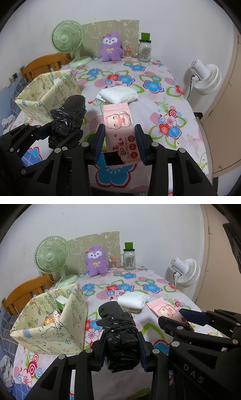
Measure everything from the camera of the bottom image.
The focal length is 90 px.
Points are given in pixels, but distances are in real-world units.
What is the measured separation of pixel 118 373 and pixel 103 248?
70.3 centimetres

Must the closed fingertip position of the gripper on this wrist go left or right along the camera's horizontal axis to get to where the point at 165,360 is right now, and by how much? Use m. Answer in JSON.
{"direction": "right", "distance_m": 0.037}

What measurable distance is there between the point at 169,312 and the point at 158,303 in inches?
1.00

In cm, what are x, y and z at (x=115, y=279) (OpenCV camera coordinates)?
(-2.7, -15.3, 45.6)

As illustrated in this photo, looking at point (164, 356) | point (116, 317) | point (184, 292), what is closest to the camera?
point (164, 356)

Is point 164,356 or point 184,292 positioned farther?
point 184,292

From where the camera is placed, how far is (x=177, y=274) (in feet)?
2.102

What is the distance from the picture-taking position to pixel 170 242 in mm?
586

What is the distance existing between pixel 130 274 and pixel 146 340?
1.322 ft

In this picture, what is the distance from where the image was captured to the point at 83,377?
4.5 cm

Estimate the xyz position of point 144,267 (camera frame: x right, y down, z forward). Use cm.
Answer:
(17.0, -30.4, 61.0)

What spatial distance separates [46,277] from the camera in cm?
50.4

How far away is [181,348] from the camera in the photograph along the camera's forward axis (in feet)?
0.175

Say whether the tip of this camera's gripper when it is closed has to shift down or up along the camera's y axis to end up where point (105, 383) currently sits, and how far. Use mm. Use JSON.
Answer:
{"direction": "down", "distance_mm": 100}

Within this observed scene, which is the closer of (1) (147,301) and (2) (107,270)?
(1) (147,301)

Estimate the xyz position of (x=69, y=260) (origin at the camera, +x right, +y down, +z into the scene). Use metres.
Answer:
(-0.384, -0.361, 0.534)

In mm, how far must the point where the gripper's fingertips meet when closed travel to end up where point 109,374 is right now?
90

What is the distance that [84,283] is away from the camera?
1.486ft

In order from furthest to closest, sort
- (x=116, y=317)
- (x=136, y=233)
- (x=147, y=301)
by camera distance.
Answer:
(x=136, y=233) > (x=147, y=301) > (x=116, y=317)

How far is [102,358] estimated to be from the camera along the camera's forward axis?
0.078 meters

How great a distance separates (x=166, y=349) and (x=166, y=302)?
0.333 ft

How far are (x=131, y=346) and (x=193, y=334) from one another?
0.064 meters

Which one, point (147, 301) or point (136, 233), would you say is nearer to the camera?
point (147, 301)

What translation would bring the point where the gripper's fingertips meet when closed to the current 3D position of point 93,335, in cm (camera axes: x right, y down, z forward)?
(-6.7, 2.8, 8.2)

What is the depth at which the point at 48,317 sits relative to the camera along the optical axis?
0.179 m

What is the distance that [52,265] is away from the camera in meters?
0.347

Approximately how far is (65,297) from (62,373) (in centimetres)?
20.8
